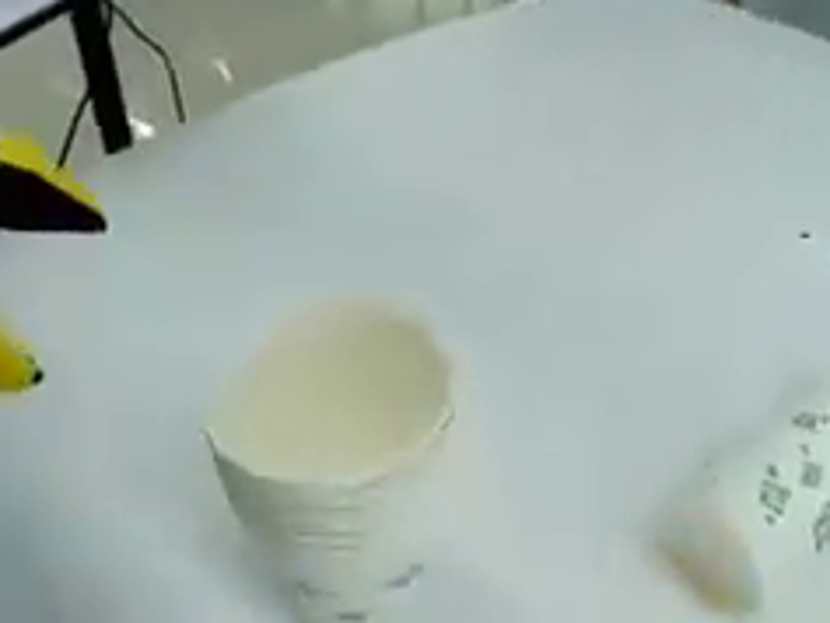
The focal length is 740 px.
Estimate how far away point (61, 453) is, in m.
0.34
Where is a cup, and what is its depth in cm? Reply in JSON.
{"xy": [330, 425], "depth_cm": 20.6}
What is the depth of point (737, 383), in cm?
35.6
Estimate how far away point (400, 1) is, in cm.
340.7
